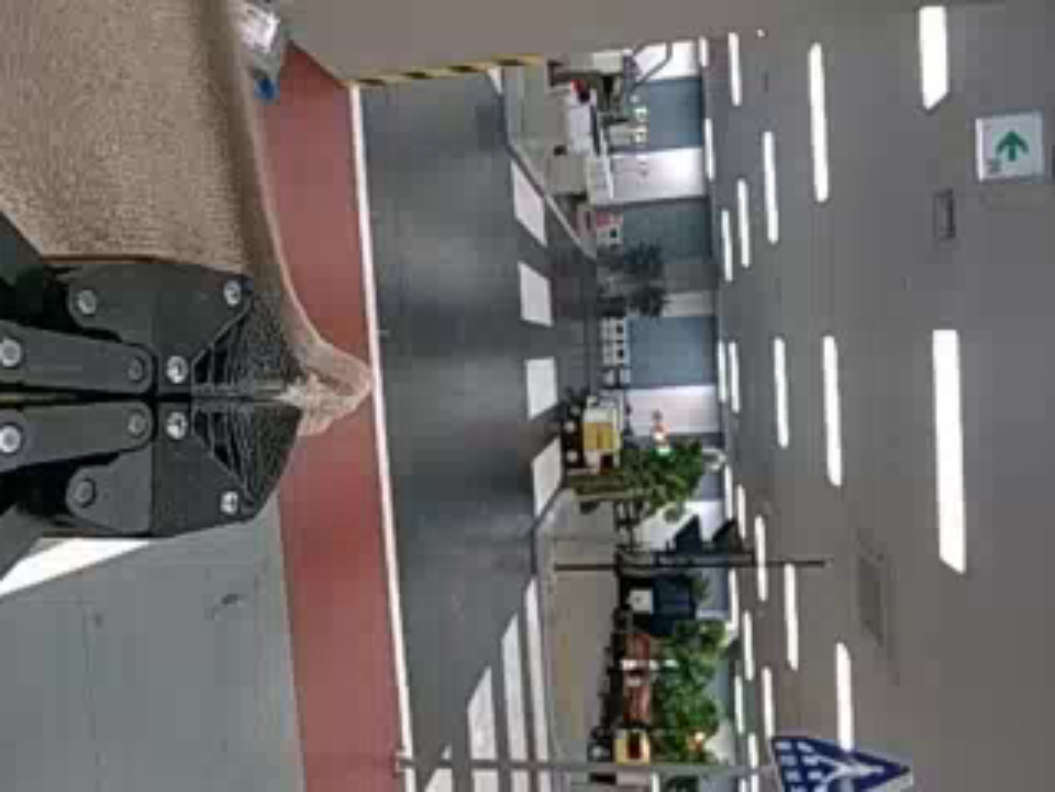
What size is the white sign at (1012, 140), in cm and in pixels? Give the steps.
Physical size ≈ 24.0 cm
Opposite edges: (1012, 113), (1012, 179)
Size in the image = 179 − 113 = 66 px
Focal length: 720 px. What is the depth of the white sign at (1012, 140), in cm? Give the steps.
Distance from the camera = focal length × physical size / size in the image = 720 × 24.0 / 66 = 261.8 cm
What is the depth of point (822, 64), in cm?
585.1
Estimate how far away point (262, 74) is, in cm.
200.7
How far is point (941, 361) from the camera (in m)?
3.74
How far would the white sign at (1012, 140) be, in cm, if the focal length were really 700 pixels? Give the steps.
Distance from the camera = focal length × physical size / size in the image = 700 × 24.0 / 66 = 254.5 cm
